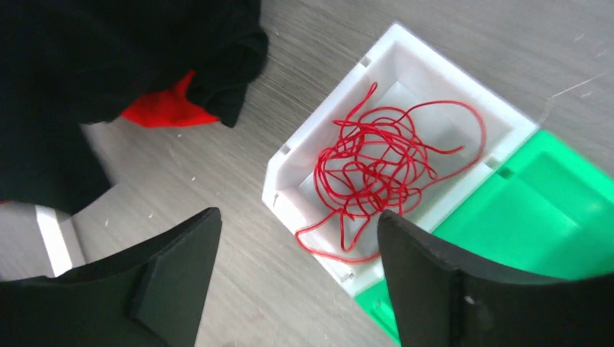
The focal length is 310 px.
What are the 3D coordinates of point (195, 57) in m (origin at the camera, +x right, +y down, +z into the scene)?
(-0.112, -0.125, 0.324)

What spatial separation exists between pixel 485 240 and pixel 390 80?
161 millimetres

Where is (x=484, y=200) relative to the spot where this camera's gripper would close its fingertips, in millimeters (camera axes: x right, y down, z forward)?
(119, -3, 50)

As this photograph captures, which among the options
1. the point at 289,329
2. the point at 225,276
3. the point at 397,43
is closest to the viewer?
the point at 397,43

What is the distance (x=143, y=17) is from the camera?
0.22 m

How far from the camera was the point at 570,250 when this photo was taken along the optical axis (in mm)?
245

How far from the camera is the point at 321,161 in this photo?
293 millimetres

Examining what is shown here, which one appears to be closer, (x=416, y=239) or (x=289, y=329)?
(x=416, y=239)

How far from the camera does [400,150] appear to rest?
28.7 centimetres

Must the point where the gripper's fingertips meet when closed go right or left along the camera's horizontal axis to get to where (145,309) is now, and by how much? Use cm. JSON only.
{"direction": "left", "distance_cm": 3.7}

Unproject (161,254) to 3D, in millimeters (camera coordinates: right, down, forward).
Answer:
(-40, 22, 89)

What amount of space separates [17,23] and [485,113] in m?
0.29

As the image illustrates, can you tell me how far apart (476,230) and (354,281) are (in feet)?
0.38

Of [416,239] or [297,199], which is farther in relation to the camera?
[297,199]

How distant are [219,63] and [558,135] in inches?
12.51

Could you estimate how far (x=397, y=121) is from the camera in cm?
28.1

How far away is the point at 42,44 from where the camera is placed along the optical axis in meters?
0.18

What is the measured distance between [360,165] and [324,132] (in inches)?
2.37

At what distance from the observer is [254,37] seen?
32.7 centimetres

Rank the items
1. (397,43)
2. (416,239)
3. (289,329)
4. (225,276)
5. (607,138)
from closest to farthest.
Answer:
(416,239), (397,43), (607,138), (289,329), (225,276)

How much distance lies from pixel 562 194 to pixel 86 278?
28.1cm

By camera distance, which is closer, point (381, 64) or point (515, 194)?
point (381, 64)

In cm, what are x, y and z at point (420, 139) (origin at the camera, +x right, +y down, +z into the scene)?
(10.4, -3.3, 27.8)

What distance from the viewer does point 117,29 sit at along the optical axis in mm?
210

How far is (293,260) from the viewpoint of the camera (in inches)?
12.42

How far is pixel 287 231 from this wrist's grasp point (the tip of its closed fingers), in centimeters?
17.5

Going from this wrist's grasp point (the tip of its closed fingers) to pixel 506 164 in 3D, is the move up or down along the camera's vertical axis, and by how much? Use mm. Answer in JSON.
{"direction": "up", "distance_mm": 26}
